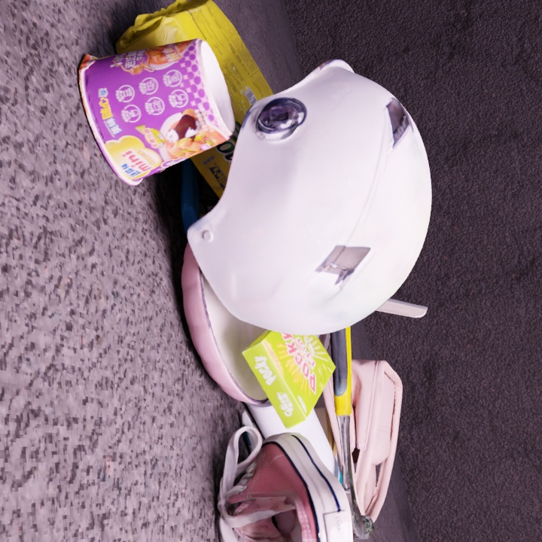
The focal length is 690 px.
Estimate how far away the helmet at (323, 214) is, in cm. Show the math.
Edges: (325, 62), (325, 334)
Real span: about 24.6 cm
Apparent span = 334 - 62 = 272 px
Depth = focal length * real span / apparent span = 690 * 24.6 / 272 = 62.4 cm
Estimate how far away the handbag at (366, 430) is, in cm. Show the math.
Edges: (386, 361), (372, 521)
Real span: about 23.0 cm
Apparent span = sqrt((386 - 372)^2 + (521 - 361)^2) = 161 px
Depth = focal length * real span / apparent span = 690 * 23.0 / 161 = 98.6 cm
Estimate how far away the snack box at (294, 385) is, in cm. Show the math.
Edges: (262, 333), (311, 413)
Real span: about 9.6 cm
Apparent span = sqrt((311 - 262)^2 + (413 - 333)^2) = 94 px
Depth = focal length * real span / apparent span = 690 * 9.6 / 94 = 70.5 cm
